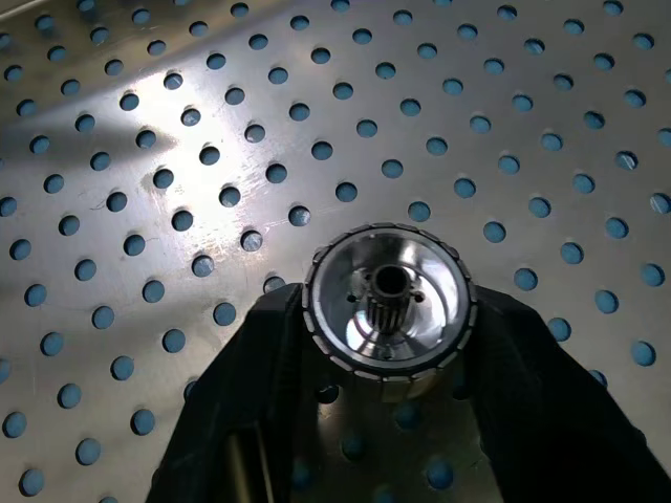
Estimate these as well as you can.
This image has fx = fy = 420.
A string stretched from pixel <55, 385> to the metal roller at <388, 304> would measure 9.3 centimetres.
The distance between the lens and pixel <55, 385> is 11.0 centimetres.
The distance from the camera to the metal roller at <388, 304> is 8.3 centimetres.
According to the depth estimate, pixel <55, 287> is 11.7 centimetres from the camera.
